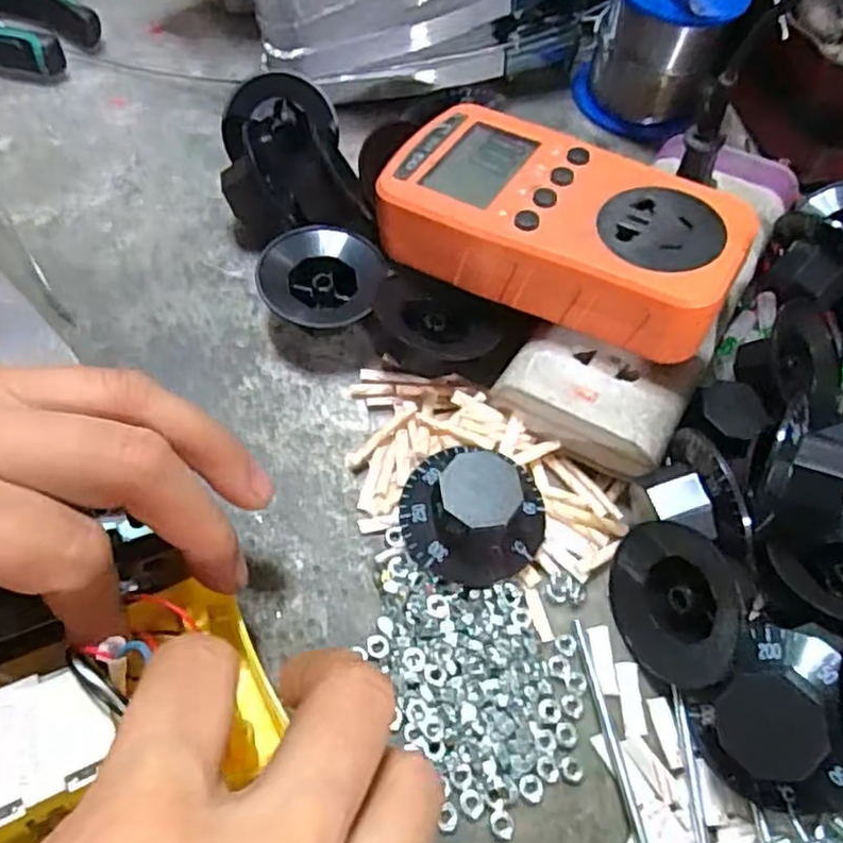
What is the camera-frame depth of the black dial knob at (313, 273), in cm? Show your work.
Edge pixels: (255, 272), (387, 272)
Physical size across the view ≈ 5.2 cm
Size in the image = 387 − 255 = 132 px
Focal length ≈ 700 px
Distance from the camera = focal length × physical size ÷ size in the image = 700 × 5.2 ÷ 132 = 27.6 cm
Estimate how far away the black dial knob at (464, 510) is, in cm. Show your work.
Edge pixels: (398, 519), (546, 519)
Physical size across the view ≈ 4.8 cm
Size in the image = 546 − 398 = 148 px
Distance from the camera = focal length × physical size ÷ size in the image = 700 × 4.8 ÷ 148 = 22.7 cm
